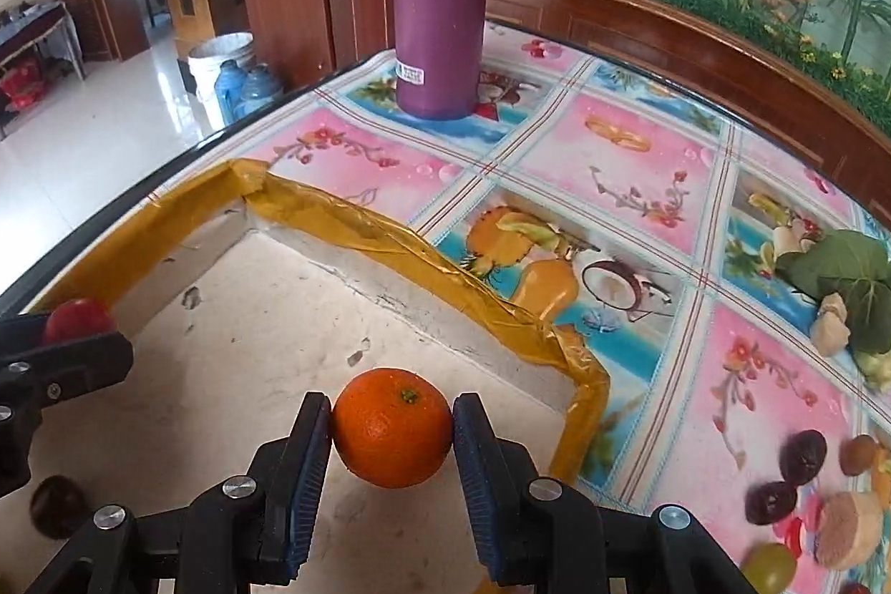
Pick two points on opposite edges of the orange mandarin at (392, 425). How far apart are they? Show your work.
Real size ≈ 3.3 cm
Edges: (392, 368), (392, 489)
Apparent size = 489 − 368 = 121 px
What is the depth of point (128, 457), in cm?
14.9
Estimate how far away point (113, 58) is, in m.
2.70
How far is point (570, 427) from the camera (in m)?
0.12
